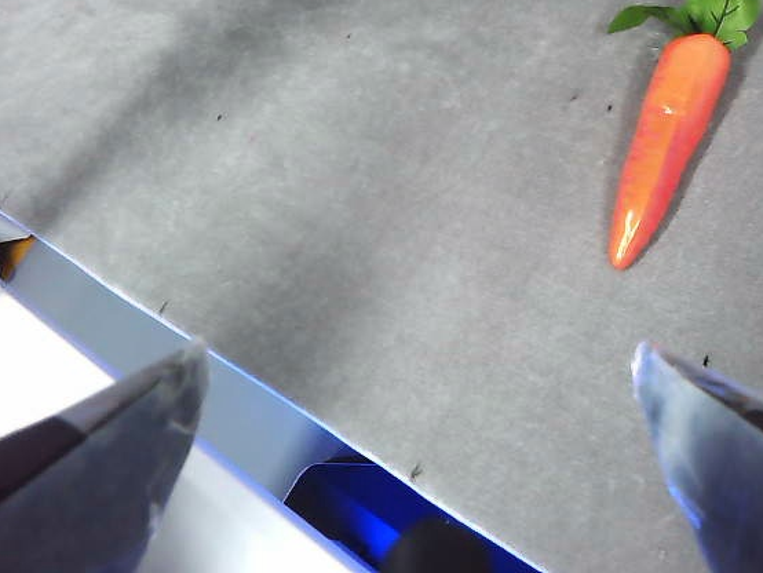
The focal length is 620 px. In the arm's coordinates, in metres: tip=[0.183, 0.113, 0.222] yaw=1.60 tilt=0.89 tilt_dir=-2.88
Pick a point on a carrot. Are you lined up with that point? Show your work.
Carrot: at (665, 139)
Spot straight below the gripper: (536, 483)
Error right in the image ≈ 0.088 m
Error up in the image ≈ 0.170 m
Image right, in the arm's axes = (cos(yaw), sin(yaw)) = (cos(1.60), sin(1.60)) = (-0.029, 1.000)
Image up, in the arm's axes = (-sin(yaw), cos(yaw)) = (-1.000, -0.029)
Move = error right · image right + error up · image up = 0.088 · (-0.029, 1.000) + 0.170 · (-1.000, -0.029) = (-0.173, 0.083) m
New position = tip + move = (0.183, 0.113) + (-0.173, 0.083) = (0.010, 0.196) m
Length of the move = √((-0.173)² + 0.083²) = 0.192 m
Lined up (within 0.02 m)? 0.192 ≥ 0.02, so no
